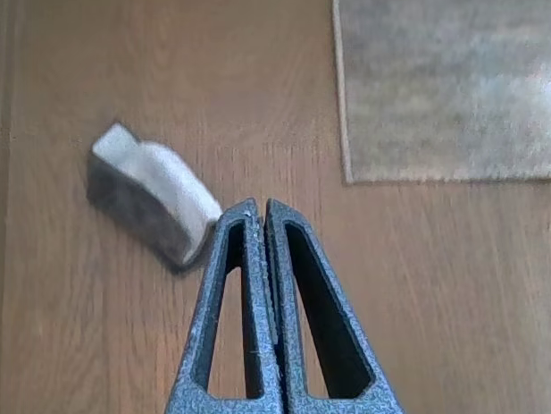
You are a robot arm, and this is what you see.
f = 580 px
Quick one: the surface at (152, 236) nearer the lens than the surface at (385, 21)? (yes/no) Yes.
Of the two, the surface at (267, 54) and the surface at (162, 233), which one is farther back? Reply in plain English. The surface at (267, 54) is farther.
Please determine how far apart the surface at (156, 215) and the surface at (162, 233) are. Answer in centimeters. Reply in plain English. I'd say 2.1 cm.
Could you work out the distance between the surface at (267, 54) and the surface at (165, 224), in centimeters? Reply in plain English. approx 25.2 cm
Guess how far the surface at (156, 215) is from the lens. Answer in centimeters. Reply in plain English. It's roughly 63.6 cm from the lens.
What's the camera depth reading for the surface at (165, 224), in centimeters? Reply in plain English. I'd say 63.2 cm.
